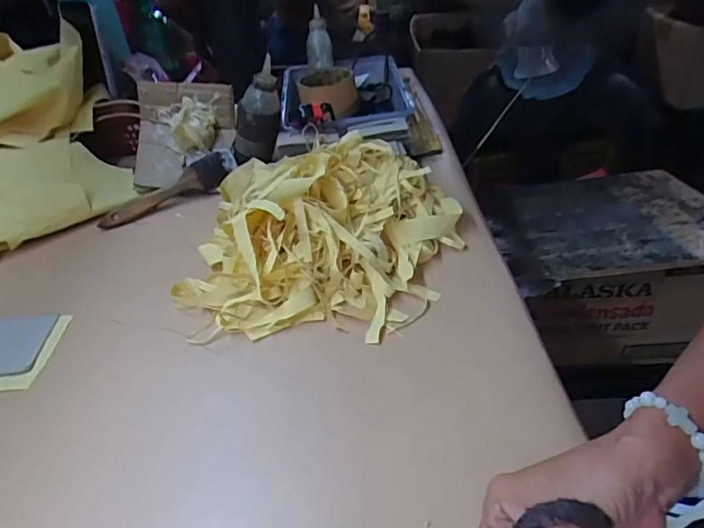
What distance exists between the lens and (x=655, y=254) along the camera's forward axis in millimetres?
679

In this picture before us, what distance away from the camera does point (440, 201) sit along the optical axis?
0.533 m

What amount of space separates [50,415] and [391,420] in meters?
0.265

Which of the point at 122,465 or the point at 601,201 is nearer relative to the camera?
the point at 122,465

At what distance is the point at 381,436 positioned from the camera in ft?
1.214

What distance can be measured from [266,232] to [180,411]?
0.577 feet

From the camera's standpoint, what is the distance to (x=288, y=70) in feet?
2.690

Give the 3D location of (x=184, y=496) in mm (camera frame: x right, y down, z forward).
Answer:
(-112, 156, 345)

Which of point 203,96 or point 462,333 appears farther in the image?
point 203,96

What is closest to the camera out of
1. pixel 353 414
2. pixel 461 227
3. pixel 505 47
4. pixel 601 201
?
pixel 353 414

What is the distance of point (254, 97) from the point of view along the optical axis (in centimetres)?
61.0

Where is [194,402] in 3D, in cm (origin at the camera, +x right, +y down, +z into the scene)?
(-12.4, 10.9, 40.5)

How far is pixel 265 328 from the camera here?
17.77 inches

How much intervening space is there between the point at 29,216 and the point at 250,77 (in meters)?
0.295

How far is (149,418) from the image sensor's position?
0.396 m

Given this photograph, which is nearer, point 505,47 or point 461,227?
point 461,227

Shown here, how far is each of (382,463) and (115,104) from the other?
1.931 ft

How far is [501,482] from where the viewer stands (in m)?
0.281

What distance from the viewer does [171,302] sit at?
1.591 feet

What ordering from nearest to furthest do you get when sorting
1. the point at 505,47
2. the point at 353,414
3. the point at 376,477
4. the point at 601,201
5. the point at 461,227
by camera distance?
1. the point at 376,477
2. the point at 353,414
3. the point at 461,227
4. the point at 601,201
5. the point at 505,47

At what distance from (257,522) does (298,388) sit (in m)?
0.105

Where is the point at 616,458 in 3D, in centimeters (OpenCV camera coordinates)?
(12.7, 9.4, 24.7)

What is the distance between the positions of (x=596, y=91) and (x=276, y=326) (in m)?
0.897
